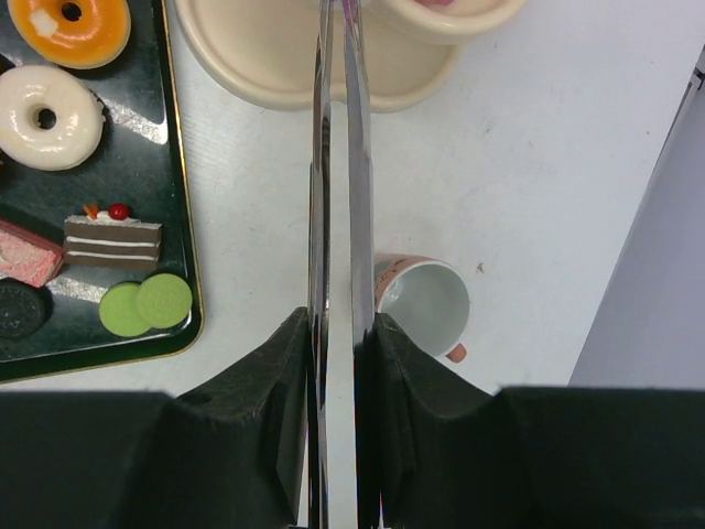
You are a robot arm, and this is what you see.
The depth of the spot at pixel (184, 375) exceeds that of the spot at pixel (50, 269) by 0.08 m.
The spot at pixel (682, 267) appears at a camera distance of 0.50 m.
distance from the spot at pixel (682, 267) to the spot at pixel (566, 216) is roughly 0.15 m
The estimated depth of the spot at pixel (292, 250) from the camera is 0.39 m.
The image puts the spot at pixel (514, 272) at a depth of 0.48 m.
